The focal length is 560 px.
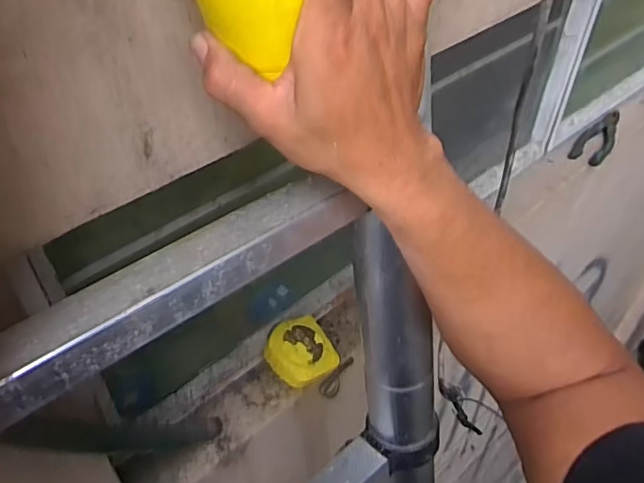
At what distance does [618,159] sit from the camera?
1122 millimetres

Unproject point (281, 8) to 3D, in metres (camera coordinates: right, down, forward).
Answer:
(-0.020, -0.110, 0.264)

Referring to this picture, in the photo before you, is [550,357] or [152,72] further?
[550,357]

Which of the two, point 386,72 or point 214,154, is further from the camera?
point 214,154

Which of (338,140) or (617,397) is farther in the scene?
(617,397)

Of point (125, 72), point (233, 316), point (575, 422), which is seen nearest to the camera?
point (125, 72)

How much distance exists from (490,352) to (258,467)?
17.01 inches

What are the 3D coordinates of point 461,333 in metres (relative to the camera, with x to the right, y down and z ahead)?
(0.097, 0.064, 0.396)

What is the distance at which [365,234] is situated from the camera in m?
0.418

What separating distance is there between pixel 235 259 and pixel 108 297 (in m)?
0.072

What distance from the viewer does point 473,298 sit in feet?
1.232

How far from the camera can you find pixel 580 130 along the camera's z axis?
3.565ft

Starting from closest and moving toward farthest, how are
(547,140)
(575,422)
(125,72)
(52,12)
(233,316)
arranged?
1. (52,12)
2. (125,72)
3. (575,422)
4. (233,316)
5. (547,140)

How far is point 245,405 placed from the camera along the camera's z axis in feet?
2.236

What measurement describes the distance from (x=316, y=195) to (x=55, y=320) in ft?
0.551

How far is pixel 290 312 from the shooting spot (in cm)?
73.9

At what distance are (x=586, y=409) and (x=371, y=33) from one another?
280mm

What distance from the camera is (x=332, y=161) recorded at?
11.95 inches

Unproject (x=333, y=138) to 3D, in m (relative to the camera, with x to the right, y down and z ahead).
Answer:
(0.006, -0.054, 0.293)

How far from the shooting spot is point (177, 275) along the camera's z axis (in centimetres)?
30.1

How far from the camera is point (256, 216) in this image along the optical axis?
1.124 ft

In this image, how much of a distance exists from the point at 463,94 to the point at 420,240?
57.3 centimetres

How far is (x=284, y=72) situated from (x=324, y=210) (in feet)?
0.307
